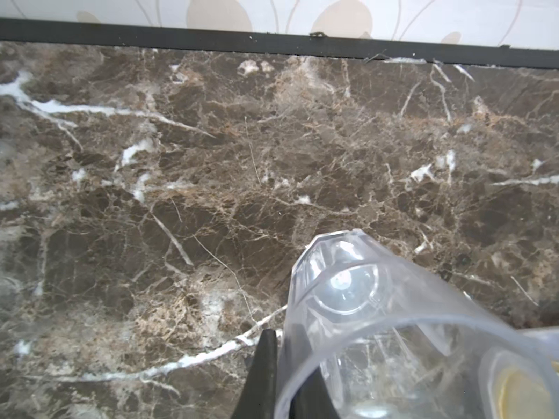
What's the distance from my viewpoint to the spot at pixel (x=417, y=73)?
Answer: 0.199 m from the camera.
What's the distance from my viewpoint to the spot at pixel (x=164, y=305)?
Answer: 0.156 m from the camera.
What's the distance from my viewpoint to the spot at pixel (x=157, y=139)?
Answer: 0.174 m from the camera.
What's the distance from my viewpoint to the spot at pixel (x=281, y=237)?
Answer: 0.169 m from the camera.
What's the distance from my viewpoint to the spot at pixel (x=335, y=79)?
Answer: 0.193 m from the camera.
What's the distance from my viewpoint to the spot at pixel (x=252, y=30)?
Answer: 0.215 m from the camera.
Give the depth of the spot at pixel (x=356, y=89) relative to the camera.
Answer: Approximately 0.193 m.
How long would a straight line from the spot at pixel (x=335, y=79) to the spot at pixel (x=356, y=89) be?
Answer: About 0.018 m apart.
